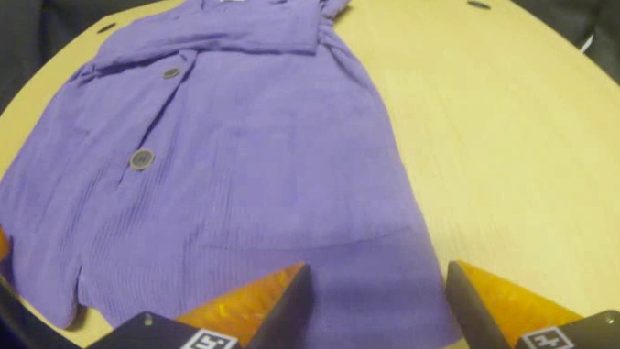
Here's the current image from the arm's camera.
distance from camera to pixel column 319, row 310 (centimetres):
14
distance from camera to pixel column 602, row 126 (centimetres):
20
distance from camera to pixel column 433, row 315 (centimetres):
13
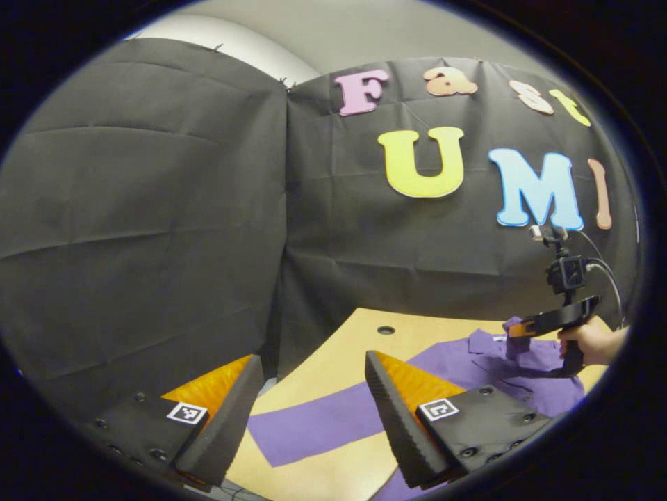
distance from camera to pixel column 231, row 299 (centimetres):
86
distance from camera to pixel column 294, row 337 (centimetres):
118
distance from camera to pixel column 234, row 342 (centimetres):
85
